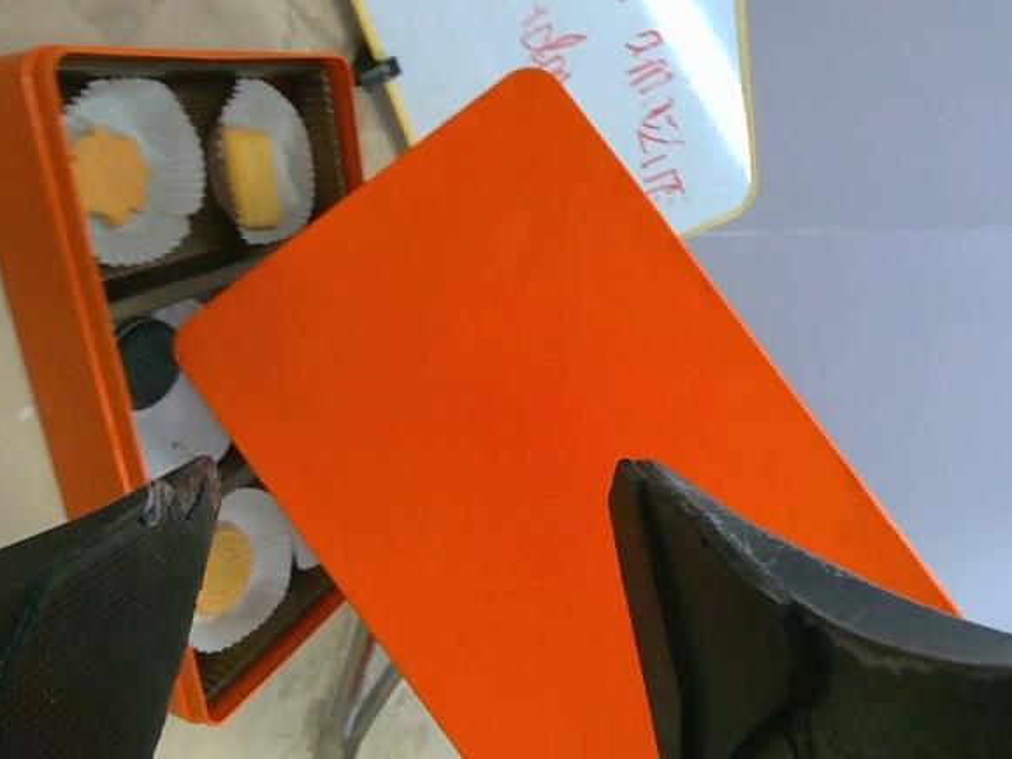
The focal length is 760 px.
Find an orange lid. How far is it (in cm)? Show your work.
Location: (484, 341)
Endpoints: (362, 616), (745, 330)
Apparent size = √((745 − 362)² + (616 − 330)²) = 478 px
Actual size ≈ 20.4 cm
Distance from the camera = focal length × actual size / apparent size = 760 × 20.4 / 478 = 32.4 cm
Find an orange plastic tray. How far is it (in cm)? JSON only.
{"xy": [7, 99], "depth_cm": 28.2}
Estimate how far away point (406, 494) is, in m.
0.328
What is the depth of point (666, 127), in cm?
62.1
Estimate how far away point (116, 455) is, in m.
0.320
